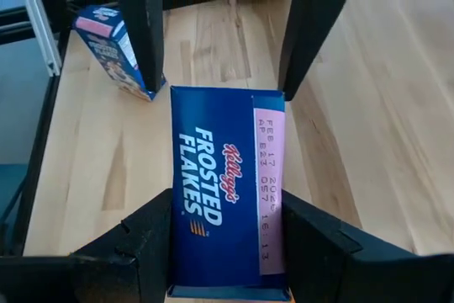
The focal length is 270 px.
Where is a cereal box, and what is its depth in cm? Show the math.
Position in the image: (182, 240)
Edges: (173, 192), (281, 193)
Apparent span = √((281 - 173)² + (193 - 192)²) = 108 px
Actual span ≈ 3.6 cm
Depth = focal length · actual span / apparent span = 270 · 3.6 / 108 = 9.0 cm
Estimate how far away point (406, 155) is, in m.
0.312
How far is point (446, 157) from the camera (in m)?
0.303
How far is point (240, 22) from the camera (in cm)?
44.6
